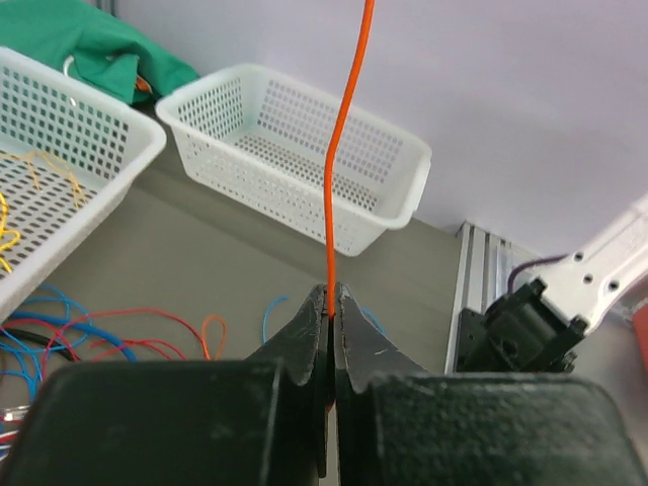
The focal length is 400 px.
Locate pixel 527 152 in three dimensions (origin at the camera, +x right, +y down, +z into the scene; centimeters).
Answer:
(30.7, -14.1, 60.9)

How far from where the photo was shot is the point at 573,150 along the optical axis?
586 millimetres

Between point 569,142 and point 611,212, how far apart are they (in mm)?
142

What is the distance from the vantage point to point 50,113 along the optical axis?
450 millimetres

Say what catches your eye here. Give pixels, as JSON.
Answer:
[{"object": "thin orange cable", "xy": [330, 165]}]

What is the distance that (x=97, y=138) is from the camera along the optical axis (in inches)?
18.29

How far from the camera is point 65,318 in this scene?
37.2 cm

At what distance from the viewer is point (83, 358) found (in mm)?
353

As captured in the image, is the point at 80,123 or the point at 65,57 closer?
the point at 80,123

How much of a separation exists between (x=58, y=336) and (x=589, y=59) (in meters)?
0.695

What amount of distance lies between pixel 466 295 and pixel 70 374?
0.585m

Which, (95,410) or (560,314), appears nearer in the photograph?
(95,410)

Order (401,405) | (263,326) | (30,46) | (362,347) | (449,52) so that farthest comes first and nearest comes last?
(449,52) > (30,46) > (263,326) > (362,347) > (401,405)

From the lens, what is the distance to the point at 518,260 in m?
0.676

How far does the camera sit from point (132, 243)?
0.459m

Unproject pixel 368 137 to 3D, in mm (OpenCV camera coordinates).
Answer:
(65, -178, 663)

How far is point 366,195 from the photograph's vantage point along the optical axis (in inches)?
26.48

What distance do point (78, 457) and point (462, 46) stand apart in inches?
25.08
